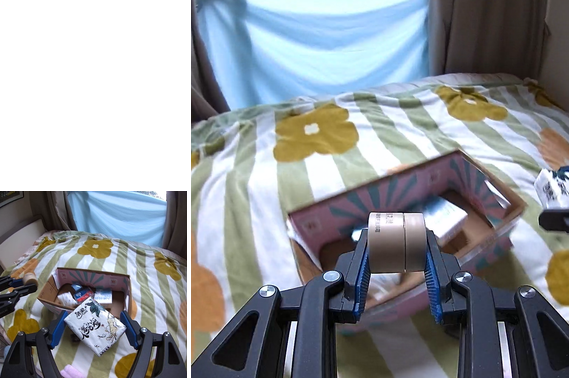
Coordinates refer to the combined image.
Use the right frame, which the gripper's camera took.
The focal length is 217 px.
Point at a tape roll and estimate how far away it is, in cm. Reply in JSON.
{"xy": [397, 243], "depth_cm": 10.5}
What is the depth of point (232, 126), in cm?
52.2
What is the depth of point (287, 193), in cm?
39.0
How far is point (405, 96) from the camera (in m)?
0.745
